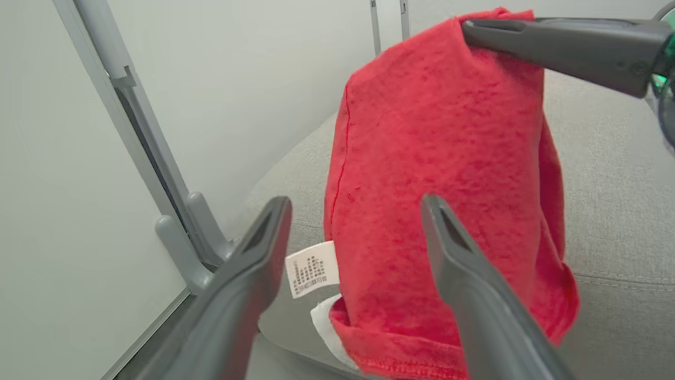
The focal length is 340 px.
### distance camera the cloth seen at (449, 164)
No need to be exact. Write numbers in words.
Sixteen centimetres

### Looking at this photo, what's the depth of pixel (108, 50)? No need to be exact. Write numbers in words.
Fifty-six centimetres

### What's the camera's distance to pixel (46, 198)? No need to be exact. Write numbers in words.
Fifty centimetres

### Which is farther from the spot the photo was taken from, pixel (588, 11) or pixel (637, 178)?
Pixel (588, 11)

